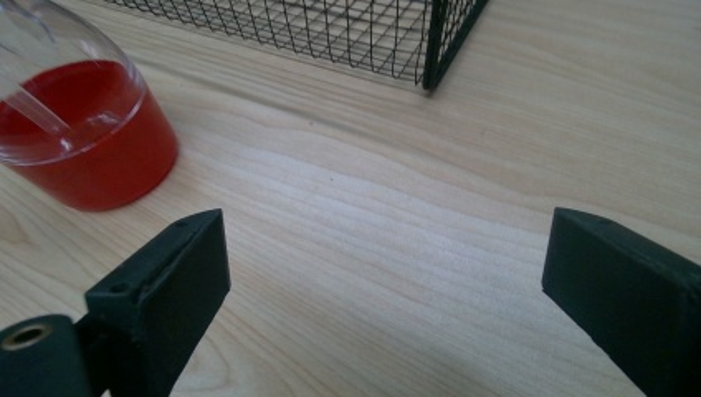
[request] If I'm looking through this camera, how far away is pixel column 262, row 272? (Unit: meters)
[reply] 0.15
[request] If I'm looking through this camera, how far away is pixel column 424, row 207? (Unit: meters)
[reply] 0.16
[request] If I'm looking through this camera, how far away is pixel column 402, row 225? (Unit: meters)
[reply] 0.16
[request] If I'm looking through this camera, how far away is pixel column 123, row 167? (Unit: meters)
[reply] 0.15
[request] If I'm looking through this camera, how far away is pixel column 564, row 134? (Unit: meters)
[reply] 0.18
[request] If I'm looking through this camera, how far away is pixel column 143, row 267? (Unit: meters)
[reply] 0.06
